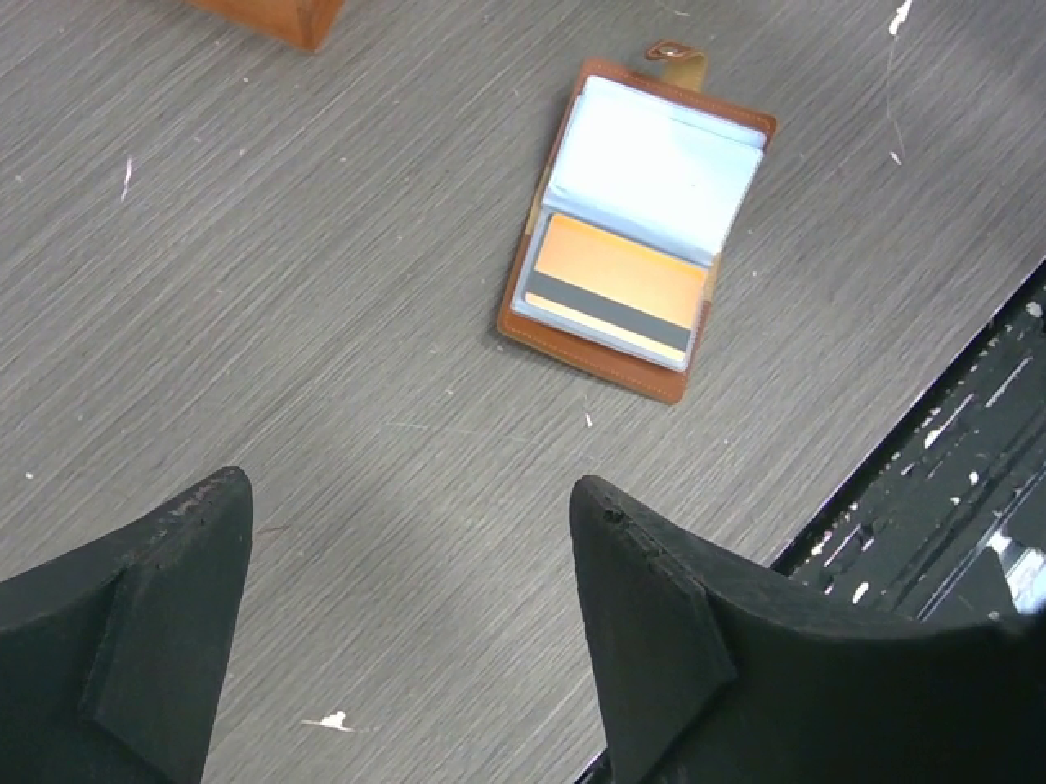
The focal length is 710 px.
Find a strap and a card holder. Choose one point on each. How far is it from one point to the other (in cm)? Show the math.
Strap: at (687, 61), depth ≈ 35.7 cm
Card holder: at (610, 314), depth ≈ 35.1 cm
Gap across the image ≈ 13.6 cm
Depth gap = 35.7 − 35.1 = 0.6 cm
Total distance = √(gap across the image² + depth gap²) = √(13.6² + 0.6²) = 13.6 cm
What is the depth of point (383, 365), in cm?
35.8
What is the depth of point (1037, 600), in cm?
34.9
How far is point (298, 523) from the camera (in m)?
0.343
